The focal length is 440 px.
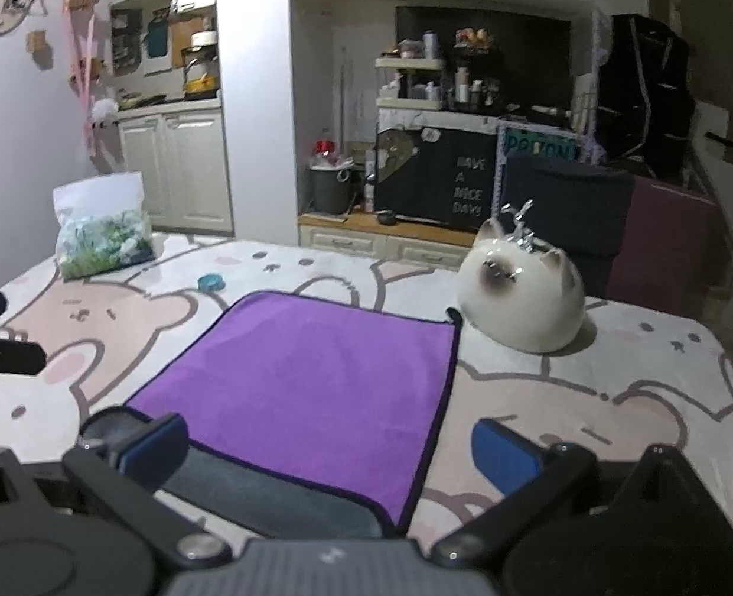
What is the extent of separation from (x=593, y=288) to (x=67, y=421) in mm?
1332

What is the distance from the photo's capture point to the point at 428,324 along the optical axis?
537 mm

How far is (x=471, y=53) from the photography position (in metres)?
1.843

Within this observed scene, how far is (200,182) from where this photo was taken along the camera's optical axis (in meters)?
2.500

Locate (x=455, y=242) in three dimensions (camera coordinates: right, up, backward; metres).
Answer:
(0.448, 0.278, -2.166)

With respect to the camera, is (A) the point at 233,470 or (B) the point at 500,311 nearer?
(A) the point at 233,470

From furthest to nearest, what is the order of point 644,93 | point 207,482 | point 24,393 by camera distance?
point 644,93, point 24,393, point 207,482

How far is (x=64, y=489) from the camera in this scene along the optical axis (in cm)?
7.0

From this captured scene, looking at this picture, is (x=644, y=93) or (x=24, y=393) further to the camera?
(x=644, y=93)

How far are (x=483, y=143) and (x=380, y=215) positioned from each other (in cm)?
66.8

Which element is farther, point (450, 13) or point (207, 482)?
point (450, 13)

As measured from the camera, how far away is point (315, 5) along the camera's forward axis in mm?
2031

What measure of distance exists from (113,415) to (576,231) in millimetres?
1199

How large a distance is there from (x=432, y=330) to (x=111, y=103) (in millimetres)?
1156

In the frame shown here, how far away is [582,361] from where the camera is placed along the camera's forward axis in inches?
19.02

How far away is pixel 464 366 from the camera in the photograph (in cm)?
47.4

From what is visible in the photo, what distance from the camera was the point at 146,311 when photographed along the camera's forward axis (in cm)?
55.9

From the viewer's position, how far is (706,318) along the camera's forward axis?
1851mm

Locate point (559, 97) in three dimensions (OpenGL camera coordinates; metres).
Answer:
(1.051, 1.078, -2.034)

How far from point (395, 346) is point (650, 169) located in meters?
1.819

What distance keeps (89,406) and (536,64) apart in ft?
7.954

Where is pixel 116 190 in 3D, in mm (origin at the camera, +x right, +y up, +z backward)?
(-440, 198, -673)

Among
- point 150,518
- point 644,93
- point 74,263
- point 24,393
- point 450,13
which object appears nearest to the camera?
point 150,518
